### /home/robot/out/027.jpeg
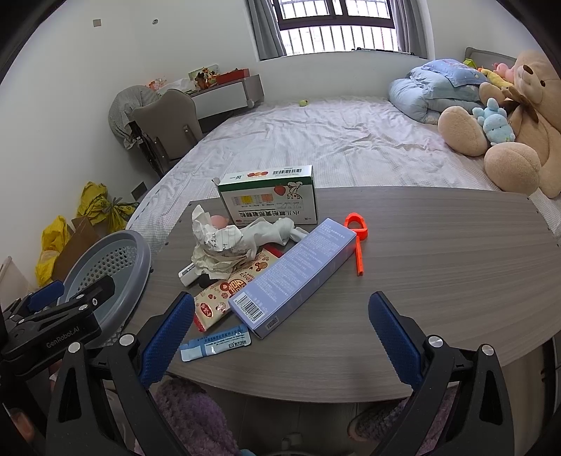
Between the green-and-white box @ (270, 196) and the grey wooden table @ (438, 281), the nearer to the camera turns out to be the grey wooden table.
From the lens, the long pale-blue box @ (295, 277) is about 210mm away.
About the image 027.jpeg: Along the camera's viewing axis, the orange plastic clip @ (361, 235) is 263mm out.
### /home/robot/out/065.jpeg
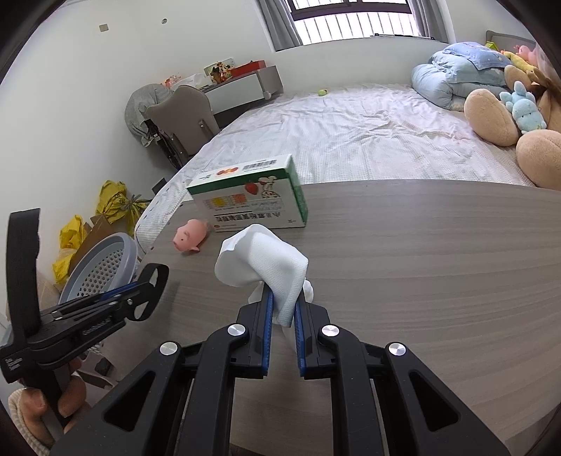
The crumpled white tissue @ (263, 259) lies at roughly 110mm from the camera.
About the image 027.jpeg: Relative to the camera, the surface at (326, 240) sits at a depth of 234mm.
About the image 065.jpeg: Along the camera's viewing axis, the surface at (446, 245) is 169mm out.
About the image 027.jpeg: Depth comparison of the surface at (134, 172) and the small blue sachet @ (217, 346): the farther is the surface at (134, 172).
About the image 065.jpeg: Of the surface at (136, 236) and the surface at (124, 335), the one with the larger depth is the surface at (136, 236).
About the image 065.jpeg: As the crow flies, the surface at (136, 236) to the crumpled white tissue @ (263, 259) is 697mm.
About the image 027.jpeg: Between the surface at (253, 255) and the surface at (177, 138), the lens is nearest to the surface at (253, 255).
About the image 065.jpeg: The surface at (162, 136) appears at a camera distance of 1261mm.
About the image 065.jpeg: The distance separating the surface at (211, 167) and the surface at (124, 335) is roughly 641mm.
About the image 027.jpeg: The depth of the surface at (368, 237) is 266mm.
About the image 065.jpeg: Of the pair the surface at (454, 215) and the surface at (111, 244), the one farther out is the surface at (111, 244).
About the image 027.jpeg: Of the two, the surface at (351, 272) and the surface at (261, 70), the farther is the surface at (261, 70).
